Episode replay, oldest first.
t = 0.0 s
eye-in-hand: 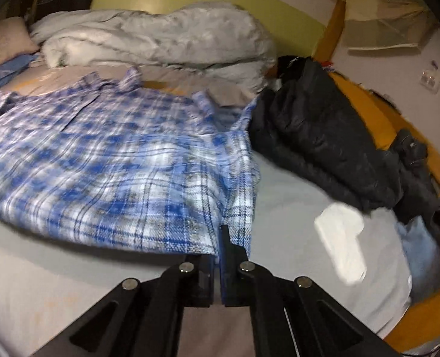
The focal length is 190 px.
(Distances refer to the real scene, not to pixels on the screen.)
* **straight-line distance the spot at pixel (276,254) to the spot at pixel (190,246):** 0.102 metres.
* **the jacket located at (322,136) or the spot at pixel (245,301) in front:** The spot at pixel (245,301).
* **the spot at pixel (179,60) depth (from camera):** 0.563 metres.
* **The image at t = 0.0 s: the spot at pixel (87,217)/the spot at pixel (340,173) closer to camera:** The spot at pixel (87,217).
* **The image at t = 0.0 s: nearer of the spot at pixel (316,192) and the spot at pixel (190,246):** The spot at pixel (190,246).
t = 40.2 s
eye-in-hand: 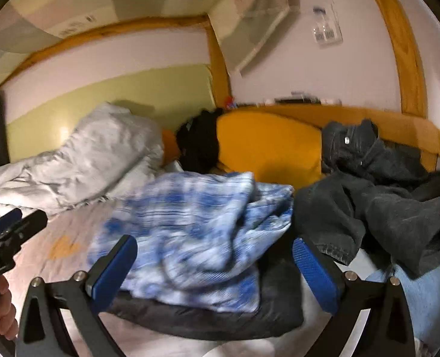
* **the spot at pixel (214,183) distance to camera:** 0.202 metres.
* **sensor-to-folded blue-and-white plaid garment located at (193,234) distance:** 0.150 metres.
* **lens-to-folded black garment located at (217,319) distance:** 0.145 metres.
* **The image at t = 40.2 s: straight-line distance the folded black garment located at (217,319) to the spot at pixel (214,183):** 0.146 metres.
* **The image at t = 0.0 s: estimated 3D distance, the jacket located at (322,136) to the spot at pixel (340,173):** 0.063 metres.
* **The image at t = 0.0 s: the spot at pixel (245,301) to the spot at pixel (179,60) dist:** 0.712 metres.
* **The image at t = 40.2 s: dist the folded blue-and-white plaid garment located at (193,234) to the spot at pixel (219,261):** 0.035 metres.
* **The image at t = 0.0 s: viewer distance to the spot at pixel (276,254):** 0.166 metres.
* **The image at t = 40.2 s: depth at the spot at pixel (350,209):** 0.251 metres.
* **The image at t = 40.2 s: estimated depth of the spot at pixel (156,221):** 0.204 metres.
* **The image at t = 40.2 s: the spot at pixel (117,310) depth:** 0.172 metres.
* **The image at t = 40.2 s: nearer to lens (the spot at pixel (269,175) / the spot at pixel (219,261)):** The spot at pixel (219,261).
